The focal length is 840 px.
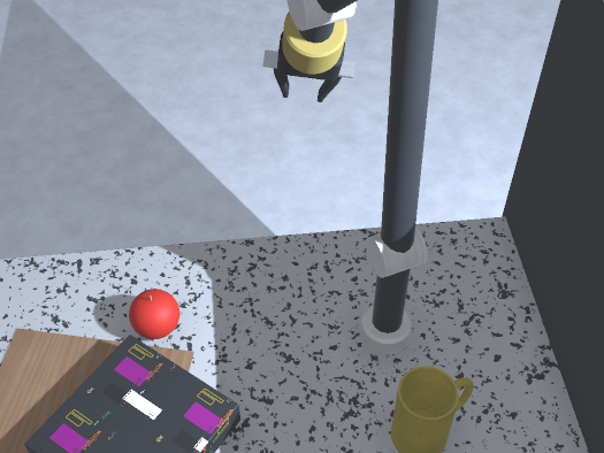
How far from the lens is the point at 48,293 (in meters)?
1.220

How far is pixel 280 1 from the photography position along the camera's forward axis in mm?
2788

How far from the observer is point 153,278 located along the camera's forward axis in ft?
4.062

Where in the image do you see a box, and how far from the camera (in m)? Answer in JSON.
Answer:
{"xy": [135, 430], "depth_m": 1.033}

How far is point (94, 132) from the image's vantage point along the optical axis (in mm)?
2385

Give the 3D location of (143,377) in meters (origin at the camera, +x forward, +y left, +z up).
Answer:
(1.080, 0.204, -0.194)

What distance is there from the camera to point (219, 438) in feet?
3.449

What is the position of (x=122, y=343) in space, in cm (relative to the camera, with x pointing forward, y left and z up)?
(111.4, 23.8, -15.5)

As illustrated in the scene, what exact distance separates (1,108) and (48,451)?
5.470ft

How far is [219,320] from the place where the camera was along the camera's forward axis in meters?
1.191

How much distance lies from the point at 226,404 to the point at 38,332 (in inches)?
12.10

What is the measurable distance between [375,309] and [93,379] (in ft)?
1.233

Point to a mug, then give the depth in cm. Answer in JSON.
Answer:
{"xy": [427, 401], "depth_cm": 107.6}

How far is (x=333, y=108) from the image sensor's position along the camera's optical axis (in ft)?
8.029

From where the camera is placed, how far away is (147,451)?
3.331ft
